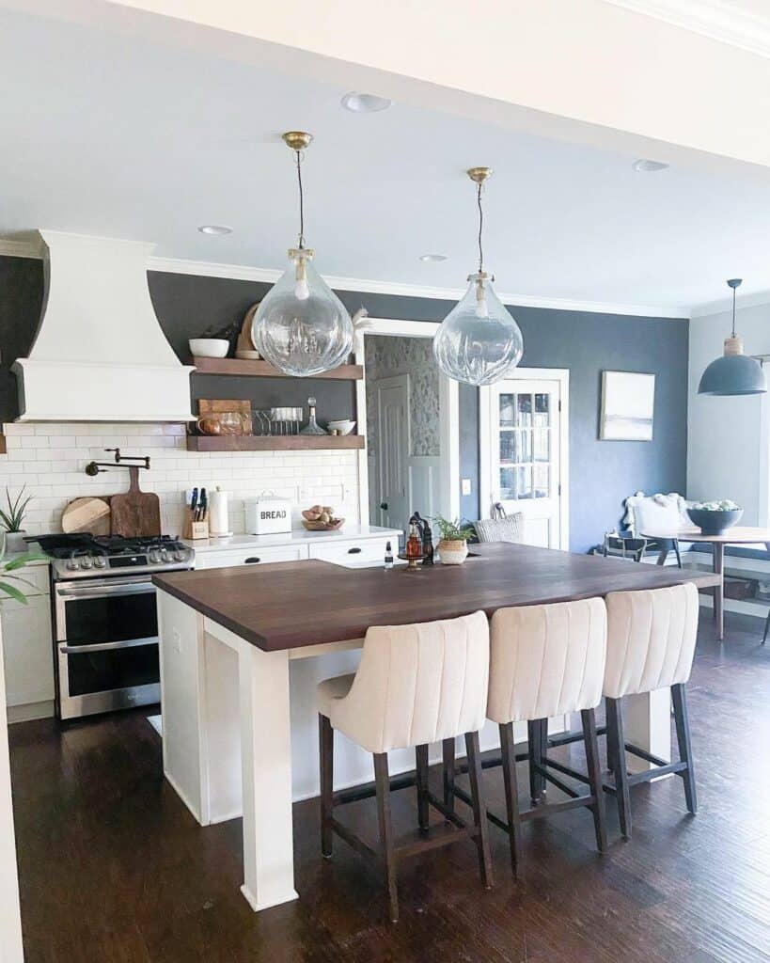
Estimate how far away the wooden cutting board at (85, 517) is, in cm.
471.9
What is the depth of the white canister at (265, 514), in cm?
512.9
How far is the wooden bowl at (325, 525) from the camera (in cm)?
533.6
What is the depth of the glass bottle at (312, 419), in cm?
547.7
